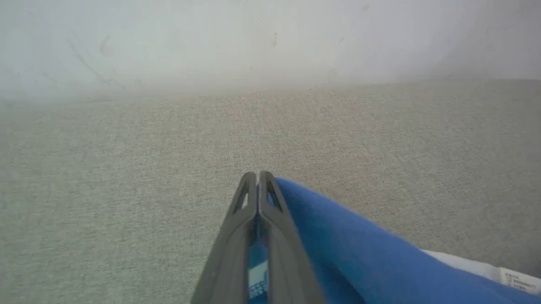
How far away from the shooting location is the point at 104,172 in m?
0.18

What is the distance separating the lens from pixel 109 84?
13.20 inches

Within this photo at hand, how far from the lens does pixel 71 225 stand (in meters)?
0.15

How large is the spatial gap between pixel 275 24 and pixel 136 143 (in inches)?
9.17

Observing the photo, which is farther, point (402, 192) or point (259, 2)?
point (259, 2)

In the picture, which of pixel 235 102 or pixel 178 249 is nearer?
pixel 178 249

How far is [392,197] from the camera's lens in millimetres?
188

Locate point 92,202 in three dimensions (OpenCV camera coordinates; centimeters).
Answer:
(-13.1, 3.8, 16.3)

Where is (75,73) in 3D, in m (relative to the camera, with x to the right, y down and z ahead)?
(-0.282, -0.114, 0.310)

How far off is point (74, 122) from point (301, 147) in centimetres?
22.4

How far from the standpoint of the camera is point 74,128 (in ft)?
0.69

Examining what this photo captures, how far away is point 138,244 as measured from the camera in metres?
0.15

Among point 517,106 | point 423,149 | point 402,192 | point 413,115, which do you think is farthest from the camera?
point 517,106

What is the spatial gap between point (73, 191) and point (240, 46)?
0.26 m

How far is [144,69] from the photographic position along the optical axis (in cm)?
32.5

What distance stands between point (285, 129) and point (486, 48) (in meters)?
0.46

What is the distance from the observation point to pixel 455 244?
0.553ft

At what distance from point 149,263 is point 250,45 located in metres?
0.29

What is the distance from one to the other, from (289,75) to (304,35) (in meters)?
0.07

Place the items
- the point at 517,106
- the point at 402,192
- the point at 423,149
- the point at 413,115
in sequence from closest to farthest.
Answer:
the point at 402,192 < the point at 423,149 < the point at 413,115 < the point at 517,106

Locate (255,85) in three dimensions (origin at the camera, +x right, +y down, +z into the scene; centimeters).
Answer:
(-2.5, -11.4, 38.7)

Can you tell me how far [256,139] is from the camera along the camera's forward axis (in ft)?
0.70
